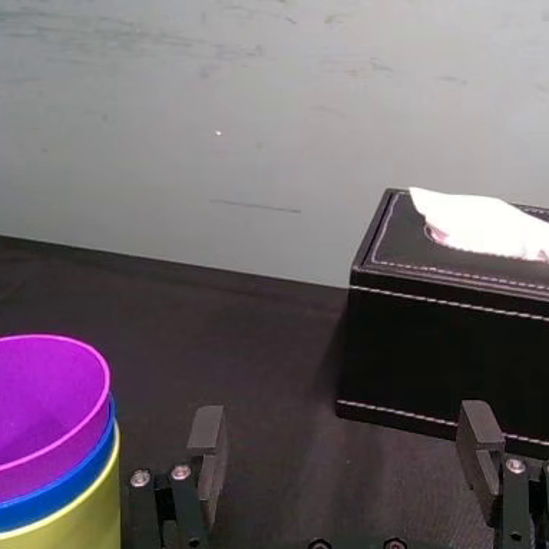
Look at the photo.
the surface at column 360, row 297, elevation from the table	80 mm
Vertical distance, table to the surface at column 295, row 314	0 mm
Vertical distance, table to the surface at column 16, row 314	0 mm
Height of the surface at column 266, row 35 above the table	158 mm
